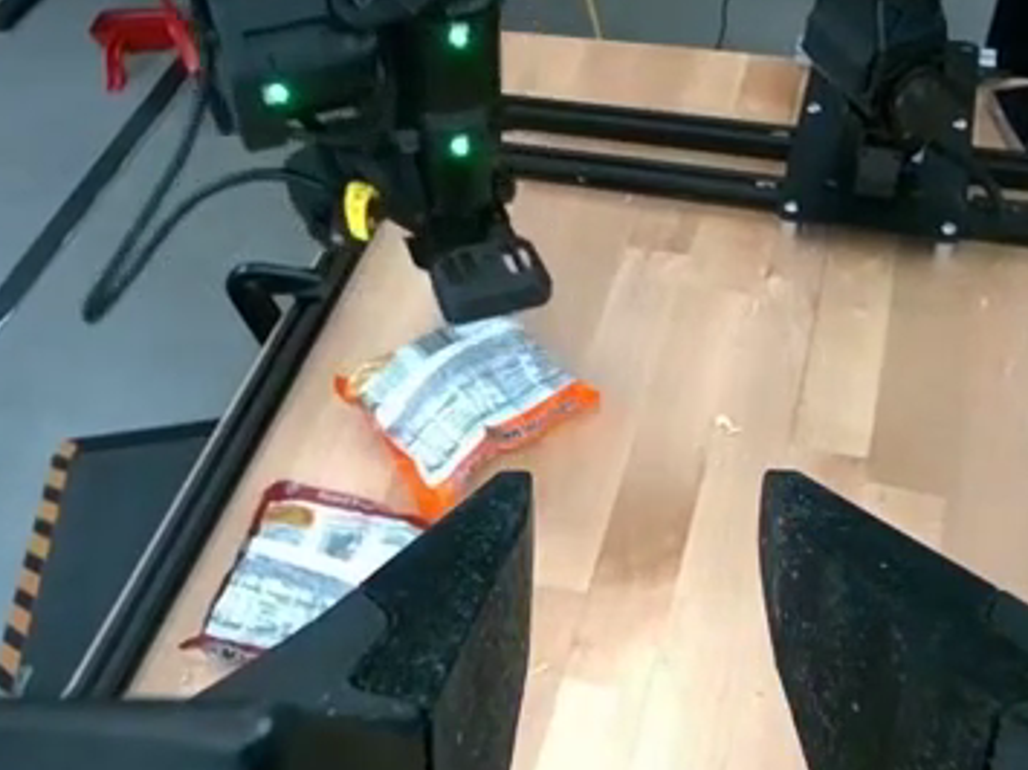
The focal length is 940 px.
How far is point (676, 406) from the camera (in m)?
0.61
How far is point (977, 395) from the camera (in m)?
0.58
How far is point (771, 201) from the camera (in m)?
0.68
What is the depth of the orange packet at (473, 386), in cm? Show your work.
Real size ≈ 11.2 cm
Edge pixels: (389, 446), (534, 344)
Size in pixels = √((534 - 389)² + (446 - 344)²) = 177 px
Depth = focal length × real size / size in pixels = 940 × 11.2 / 177 = 59.5 cm
